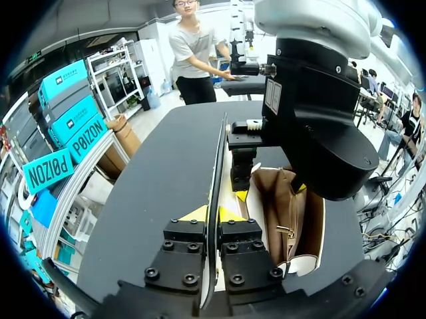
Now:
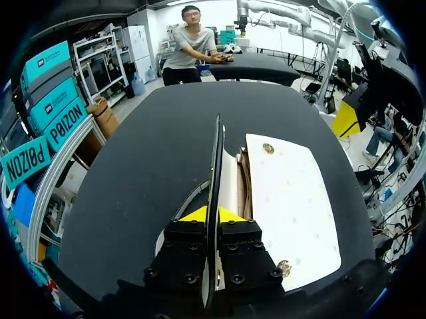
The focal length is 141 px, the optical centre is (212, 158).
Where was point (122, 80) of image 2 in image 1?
[137, 93]
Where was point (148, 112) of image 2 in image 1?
[168, 133]
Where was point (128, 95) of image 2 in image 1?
[144, 107]
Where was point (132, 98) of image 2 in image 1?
[148, 110]
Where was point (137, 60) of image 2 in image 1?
[151, 74]
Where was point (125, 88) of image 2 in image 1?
[141, 101]
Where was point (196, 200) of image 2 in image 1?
hidden
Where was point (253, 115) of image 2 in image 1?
hidden
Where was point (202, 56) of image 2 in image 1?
[214, 71]
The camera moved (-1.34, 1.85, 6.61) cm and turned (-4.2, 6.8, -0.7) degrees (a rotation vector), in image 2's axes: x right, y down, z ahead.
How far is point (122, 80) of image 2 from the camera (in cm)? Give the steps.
Match in image 1: (137, 93)
Lens distortion: too large to triangulate
Estimated depth ≈ 275.7 cm
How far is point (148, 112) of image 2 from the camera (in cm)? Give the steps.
Match in image 1: (168, 133)
Lens distortion: too large to triangulate
Estimated depth ≈ 44.3 cm
